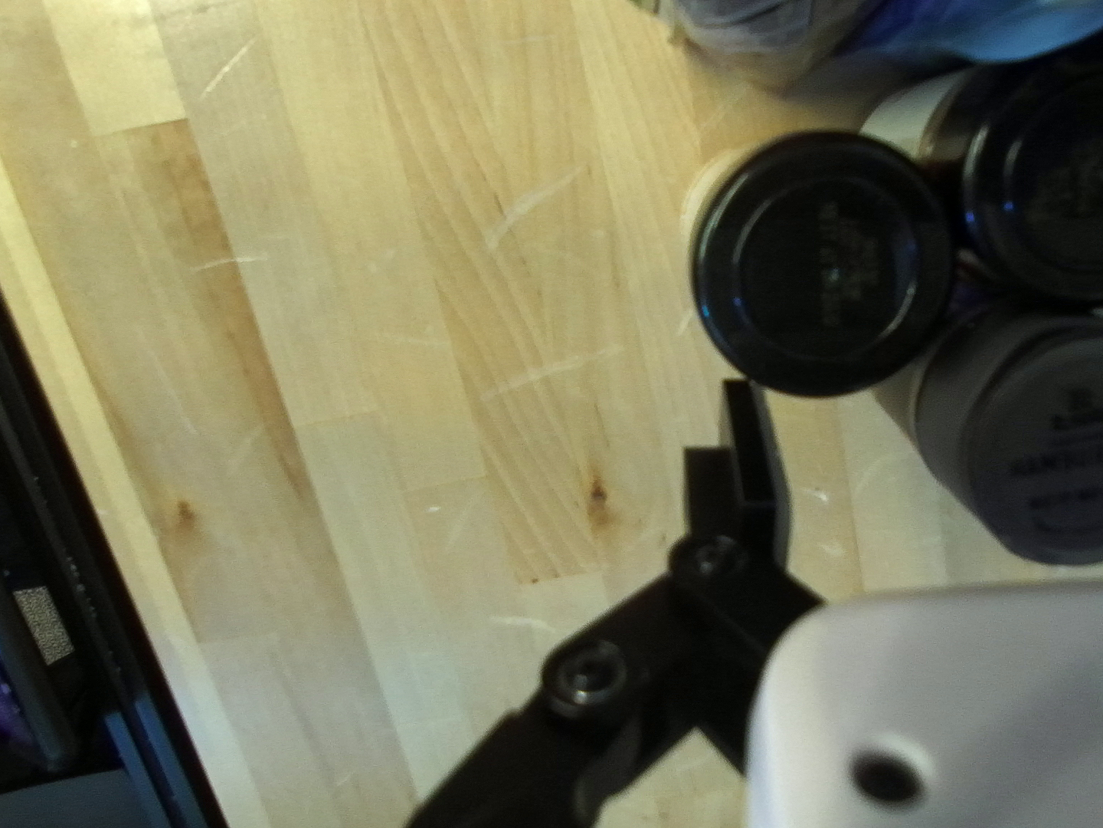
### Would a 3 cm slot accommodate the black-capped jar near x=825, y=251 widthwise?
nope

